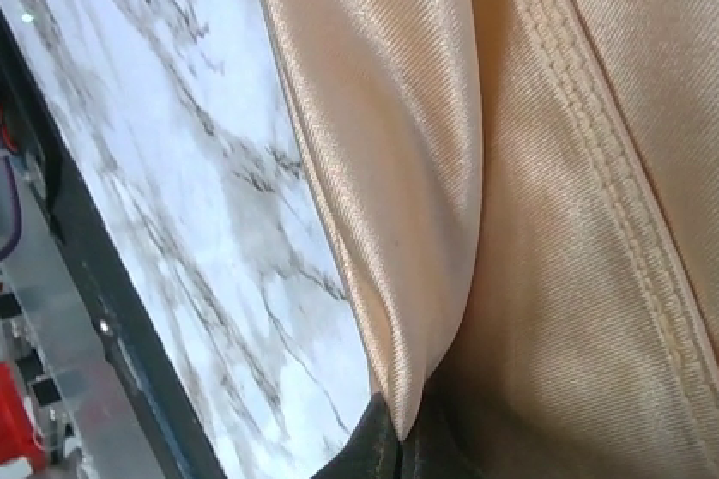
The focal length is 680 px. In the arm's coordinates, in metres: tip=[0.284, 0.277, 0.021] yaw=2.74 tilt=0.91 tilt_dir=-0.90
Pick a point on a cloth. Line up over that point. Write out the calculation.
Cloth: pixel (644, 157)
Spot straight below the gripper: (438, 394)
Offset right in the image ≈ 0.046 m
Offset up in the image ≈ 0.063 m
Image right, in the arm's axes = (cos(yaw), sin(yaw)) = (cos(2.74), sin(2.74)) = (-0.920, 0.391)
Image up, in the arm's axes = (-sin(yaw), cos(yaw)) = (-0.391, -0.920)
Move = offset right * image right + offset up * image up = 0.046 * (-0.920, 0.391) + 0.063 * (-0.391, -0.920) = (-0.067, -0.040) m
New position = tip + move = (0.284, 0.277) + (-0.067, -0.040) = (0.217, 0.237) m
Length of the move = sqrt((-0.067)^2 + (-0.040)^2) = 0.078 m
Lined up to begin with (within 0.02 m)? 0.078 >= 0.02, so no
